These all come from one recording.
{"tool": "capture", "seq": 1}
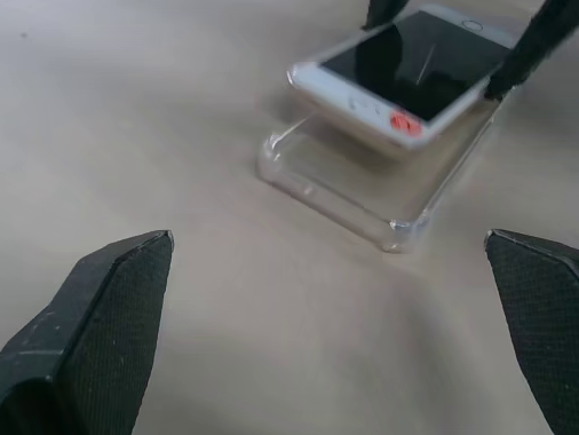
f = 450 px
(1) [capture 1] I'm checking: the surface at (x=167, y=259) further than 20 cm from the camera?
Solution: no
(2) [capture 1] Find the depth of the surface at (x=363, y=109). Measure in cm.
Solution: 15.0
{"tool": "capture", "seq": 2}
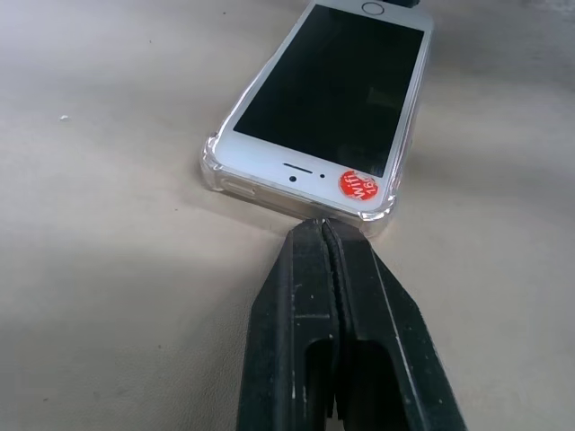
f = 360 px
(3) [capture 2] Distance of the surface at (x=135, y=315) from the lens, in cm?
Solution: 8.8
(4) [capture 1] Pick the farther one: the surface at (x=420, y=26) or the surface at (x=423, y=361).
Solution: surface at (x=420, y=26)
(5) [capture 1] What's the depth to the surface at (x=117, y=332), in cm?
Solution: 7.0
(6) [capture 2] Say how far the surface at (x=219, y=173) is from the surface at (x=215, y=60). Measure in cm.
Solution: 6.5
